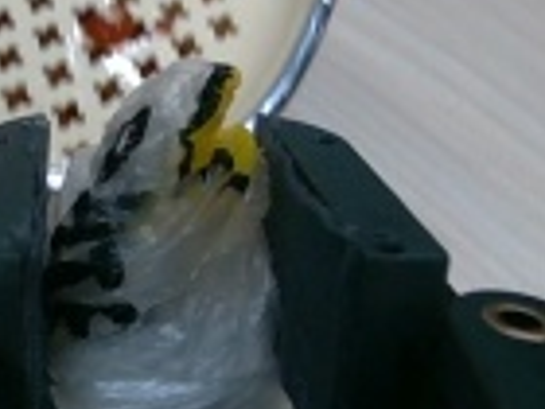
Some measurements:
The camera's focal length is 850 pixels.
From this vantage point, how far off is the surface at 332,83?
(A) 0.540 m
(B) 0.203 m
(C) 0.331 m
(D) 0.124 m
(C) 0.331 m

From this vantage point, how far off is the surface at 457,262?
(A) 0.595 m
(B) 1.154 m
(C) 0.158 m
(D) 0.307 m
(D) 0.307 m

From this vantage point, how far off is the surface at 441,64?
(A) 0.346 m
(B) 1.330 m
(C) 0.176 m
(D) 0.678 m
(A) 0.346 m

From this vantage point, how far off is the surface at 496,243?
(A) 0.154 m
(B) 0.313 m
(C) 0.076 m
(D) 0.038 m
(B) 0.313 m

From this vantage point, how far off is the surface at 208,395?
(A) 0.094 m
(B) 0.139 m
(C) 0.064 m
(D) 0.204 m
(A) 0.094 m

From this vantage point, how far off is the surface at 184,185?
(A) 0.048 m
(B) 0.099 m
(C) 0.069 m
(B) 0.099 m

